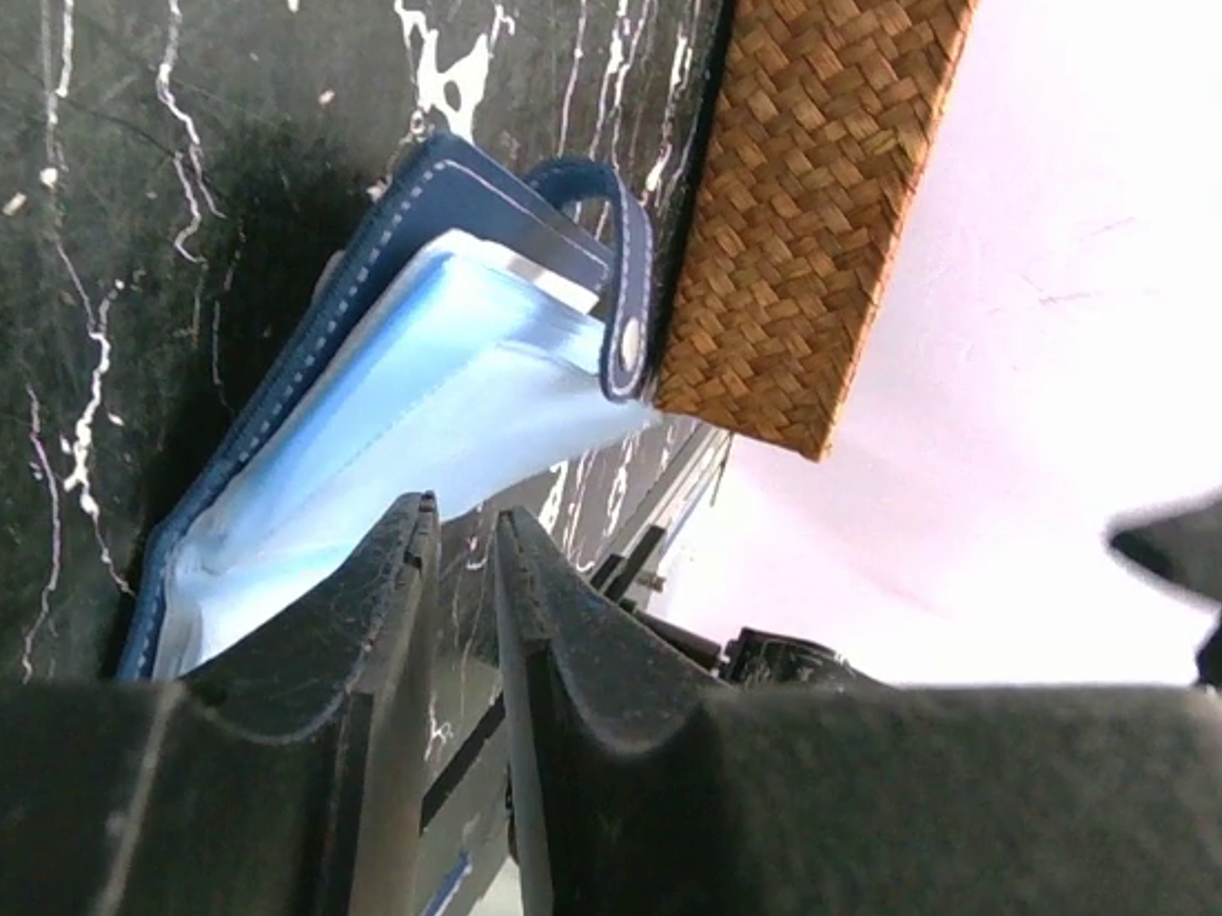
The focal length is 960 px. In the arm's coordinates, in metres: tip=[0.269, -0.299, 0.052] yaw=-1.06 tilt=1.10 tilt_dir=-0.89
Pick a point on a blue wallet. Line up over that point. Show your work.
Blue wallet: pixel (347, 398)
Going straight down, the gripper lands at: (351, 472)
Gap right in the picture ≈ -0.005 m
Gap up in the picture ≈ 0.022 m
Picture right, in the arm's axes = (cos(yaw), sin(yaw)) = (cos(-1.06), sin(-1.06)) = (0.489, -0.872)
Picture up, in the arm's axes = (-sin(yaw), cos(yaw)) = (0.872, 0.489)
Move = gap right · picture right + gap up · picture up = -0.005 · (0.489, -0.872) + 0.022 · (0.872, 0.489) = (0.017, 0.015) m
Goal = tip + move = (0.269, -0.299) + (0.017, 0.015) = (0.286, -0.284) m
Distance to move = √(0.017² + 0.015²) = 0.023 m
Lined up already (within 0.02 m)? 0.023 ≥ 0.02, so no
